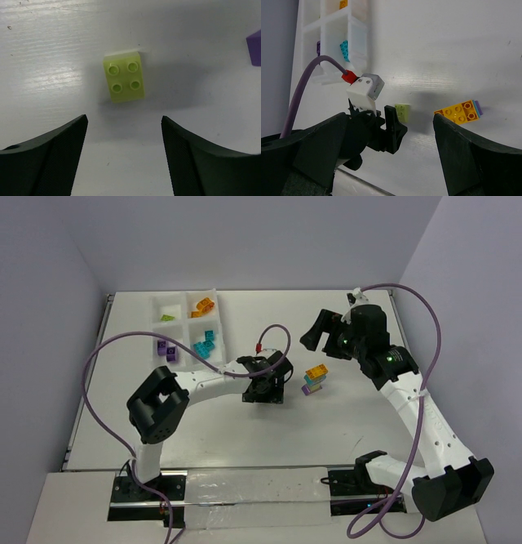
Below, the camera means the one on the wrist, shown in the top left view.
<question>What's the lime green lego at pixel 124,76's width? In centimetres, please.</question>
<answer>3.1</answer>
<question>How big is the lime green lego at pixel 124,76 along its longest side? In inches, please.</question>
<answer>1.8</answer>
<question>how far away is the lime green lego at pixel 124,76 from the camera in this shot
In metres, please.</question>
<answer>0.135</answer>
